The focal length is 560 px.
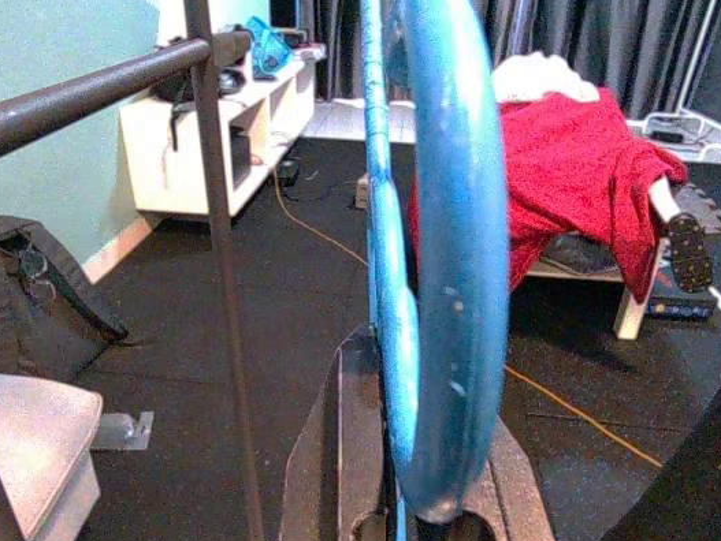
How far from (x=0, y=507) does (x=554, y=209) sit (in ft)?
3.928

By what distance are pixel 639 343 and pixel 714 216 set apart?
431 mm

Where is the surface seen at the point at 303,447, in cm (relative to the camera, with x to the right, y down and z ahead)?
(-0.8, 2.4, 7.6)

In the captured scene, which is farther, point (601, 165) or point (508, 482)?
point (601, 165)

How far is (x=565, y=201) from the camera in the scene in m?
1.259

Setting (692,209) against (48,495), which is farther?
(692,209)

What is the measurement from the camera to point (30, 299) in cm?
123.3

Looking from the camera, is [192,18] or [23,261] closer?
[192,18]

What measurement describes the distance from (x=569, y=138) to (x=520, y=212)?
0.366m

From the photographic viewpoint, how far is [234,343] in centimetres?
56.7

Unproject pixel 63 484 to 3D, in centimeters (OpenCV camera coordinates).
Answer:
(-40.1, 28.9, 74.5)

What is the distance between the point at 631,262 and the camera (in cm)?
122.2

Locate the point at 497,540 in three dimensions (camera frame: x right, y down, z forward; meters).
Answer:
(0.016, 0.031, 0.065)

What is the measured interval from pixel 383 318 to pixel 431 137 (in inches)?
1.54

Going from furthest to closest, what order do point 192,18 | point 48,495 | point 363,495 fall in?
point 48,495, point 192,18, point 363,495

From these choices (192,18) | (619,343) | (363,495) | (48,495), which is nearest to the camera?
(363,495)

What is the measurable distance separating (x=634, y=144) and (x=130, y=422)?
51.60 inches

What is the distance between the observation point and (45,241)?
127.2 centimetres

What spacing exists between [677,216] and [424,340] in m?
1.250

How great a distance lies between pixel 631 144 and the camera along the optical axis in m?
1.341

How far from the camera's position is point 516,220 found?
1.249m

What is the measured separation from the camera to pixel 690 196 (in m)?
1.324

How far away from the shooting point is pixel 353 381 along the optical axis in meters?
0.082
